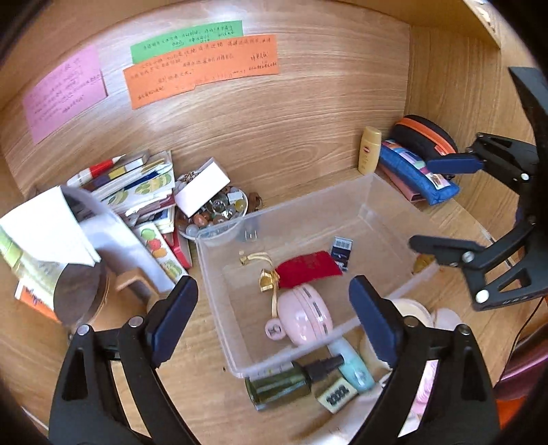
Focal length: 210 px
Report the depth value at the yellow tube @ (x=370, y=151). (Unit: inches) 14.0 inches.
Quick one: the pink case @ (x=305, y=317) nearer the lens than the red pouch @ (x=307, y=270)? (yes/no) Yes.
How far into the scene is the blue pouch @ (x=418, y=171), counting from the camera in inches? 11.9 inches.
Which has the larger distance to the camera, the wooden desk @ (x=192, y=383) or the green bottle @ (x=284, y=385)? The wooden desk.
Taking depth into account, what's the distance between the spot at pixel (x=382, y=252) and the blue pouch @ (x=418, y=171) in inches? 6.7 inches.
